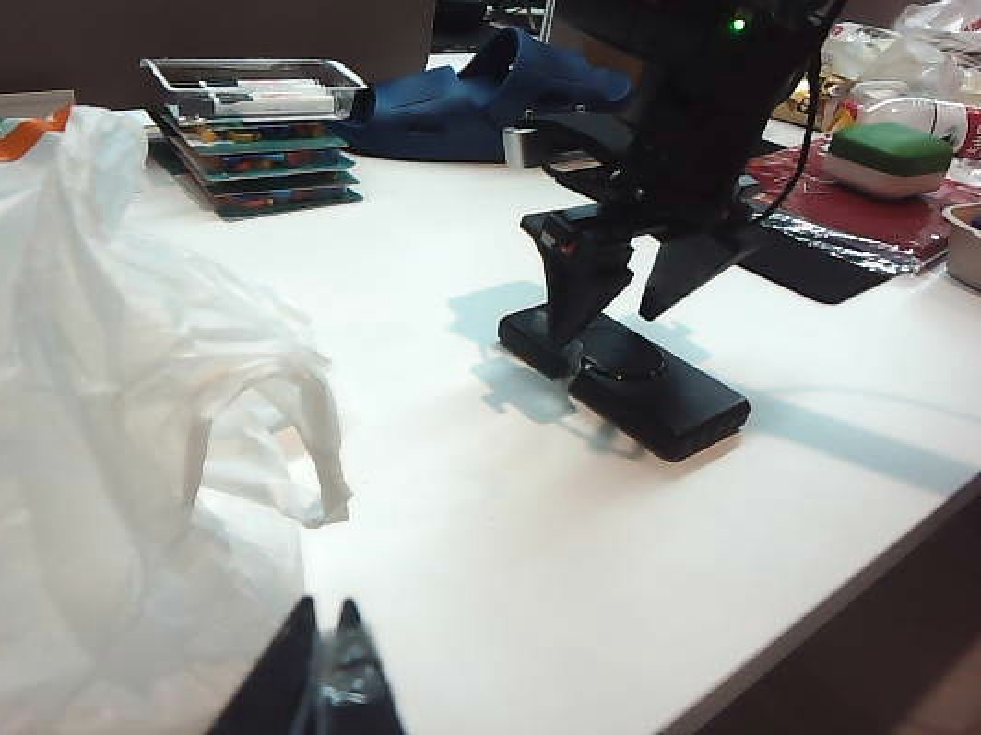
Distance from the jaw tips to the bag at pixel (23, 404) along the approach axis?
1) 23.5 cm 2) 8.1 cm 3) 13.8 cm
3

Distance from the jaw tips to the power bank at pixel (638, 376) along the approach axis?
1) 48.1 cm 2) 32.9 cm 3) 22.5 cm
2

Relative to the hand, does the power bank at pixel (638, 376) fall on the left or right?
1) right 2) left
1

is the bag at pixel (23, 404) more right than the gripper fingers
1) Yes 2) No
2

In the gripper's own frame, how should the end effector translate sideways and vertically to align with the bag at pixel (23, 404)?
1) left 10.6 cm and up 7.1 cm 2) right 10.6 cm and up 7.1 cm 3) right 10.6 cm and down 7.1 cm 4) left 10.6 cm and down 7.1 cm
4

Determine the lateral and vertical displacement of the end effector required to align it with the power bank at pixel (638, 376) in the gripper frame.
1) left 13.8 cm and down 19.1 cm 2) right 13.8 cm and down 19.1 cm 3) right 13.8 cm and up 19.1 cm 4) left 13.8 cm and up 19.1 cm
2

